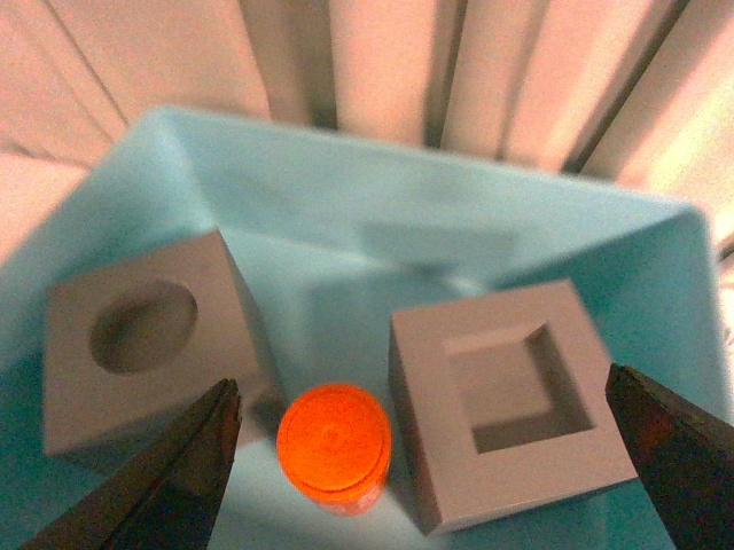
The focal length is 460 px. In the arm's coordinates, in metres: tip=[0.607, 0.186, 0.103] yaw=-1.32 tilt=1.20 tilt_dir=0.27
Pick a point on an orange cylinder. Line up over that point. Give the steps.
Orange cylinder: pixel (334, 446)
Going straight down, the gripper lands at: (392, 531)
Gap right in the picture ≈ -0.023 m
Gap up in the picture ≈ 0.016 m
Picture right, in the arm's axes = (cos(yaw), sin(yaw)) = (cos(-1.32), sin(-1.32)) = (0.248, -0.969)
Picture up, in the arm's axes = (-sin(yaw), cos(yaw)) = (0.969, 0.248)
Move = gap right · picture right + gap up · picture up = -0.023 · (0.248, -0.969) + 0.016 · (0.969, 0.248) = (0.010, 0.026) m
New position = tip + move = (0.607, 0.186) + (0.010, 0.026) = (0.617, 0.212) m
Length of the move = √(0.010² + 0.026²) = 0.028 m
Lined up before the move (within 0.02 m)? 0.028 ≥ 0.02, so no
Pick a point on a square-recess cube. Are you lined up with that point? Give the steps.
Square-recess cube: pixel (507, 394)
Going straight down, the gripper lands at: (392, 531)
Gap right in the picture ≈ 0.049 m
Gap up in the picture ≈ 0.040 m
Picture right, in the arm's axes = (cos(yaw), sin(yaw)) = (cos(-1.32), sin(-1.32)) = (0.248, -0.969)
Picture up, in the arm's axes = (-sin(yaw), cos(yaw)) = (0.969, 0.248)
Move = gap right · picture right + gap up · picture up = 0.049 · (0.248, -0.969) + 0.040 · (0.969, 0.248) = (0.051, -0.038) m
New position = tip + move = (0.607, 0.186) + (0.051, -0.038) = (0.658, 0.148) m
Length of the move = √(0.051² + (-0.038)²) = 0.064 m
Lined up (within 0.02 m)? 0.064 ≥ 0.02, so no
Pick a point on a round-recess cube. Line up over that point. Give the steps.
Round-recess cube: pixel (142, 338)
Going straight down, the gripper lands at: (392, 531)
Gap right in the picture ≈ -0.119 m
Gap up in the picture ≈ 0.070 m
Picture right, in the arm's axes = (cos(yaw), sin(yaw)) = (cos(-1.32), sin(-1.32)) = (0.248, -0.969)
Picture up, in the arm's axes = (-sin(yaw), cos(yaw)) = (0.969, 0.248)
Move = gap right · picture right + gap up · picture up = -0.119 · (0.248, -0.969) + 0.070 · (0.969, 0.248) = (0.038, 0.133) m
New position = tip + move = (0.607, 0.186) + (0.038, 0.133) = (0.645, 0.319) m
Length of the move = √(0.038² + 0.133²) = 0.138 m
Lined up before the move (within 0.02 m)? 0.138 ≥ 0.02, so no
